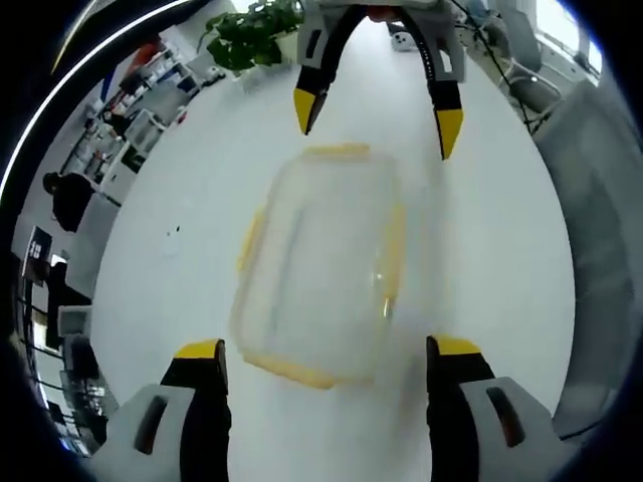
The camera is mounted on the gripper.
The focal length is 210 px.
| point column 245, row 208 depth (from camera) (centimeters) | 27.7 |
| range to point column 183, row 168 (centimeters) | 40.6 |
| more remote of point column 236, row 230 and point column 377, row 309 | point column 236, row 230 |
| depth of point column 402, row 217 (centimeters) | 20.8 |
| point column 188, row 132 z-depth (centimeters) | 51.5 |
